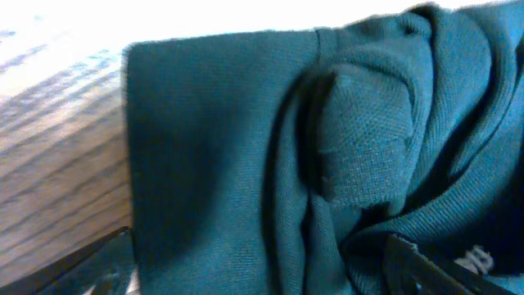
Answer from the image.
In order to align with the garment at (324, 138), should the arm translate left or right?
right
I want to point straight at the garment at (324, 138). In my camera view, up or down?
up
